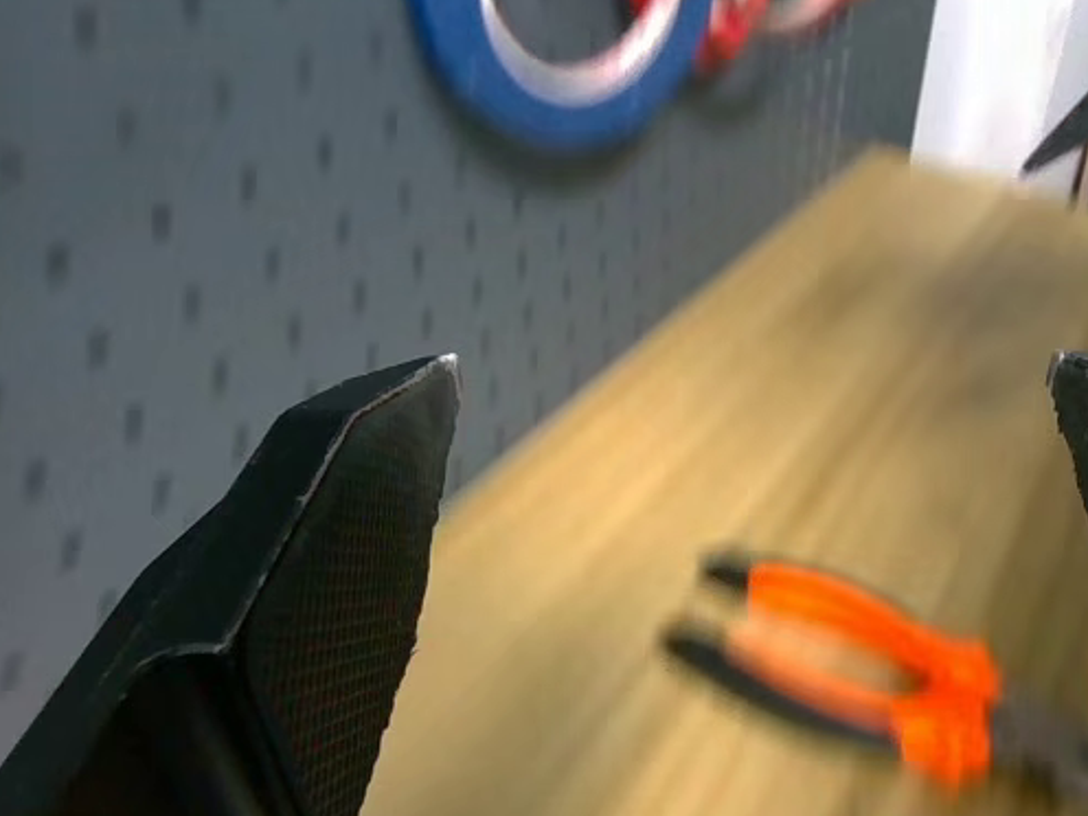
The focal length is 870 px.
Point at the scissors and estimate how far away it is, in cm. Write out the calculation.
Location: (957, 727)
Edges: (902, 761), (958, 639)
Size in pixels = √((958 - 902)² + (761 - 639)²) = 134 px
Physical size ≈ 4.2 cm
Depth = focal length · physical size / size in pixels = 870 · 4.2 / 134 = 27.3 cm
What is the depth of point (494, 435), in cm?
36.0
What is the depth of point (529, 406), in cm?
37.3
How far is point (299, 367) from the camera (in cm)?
26.5
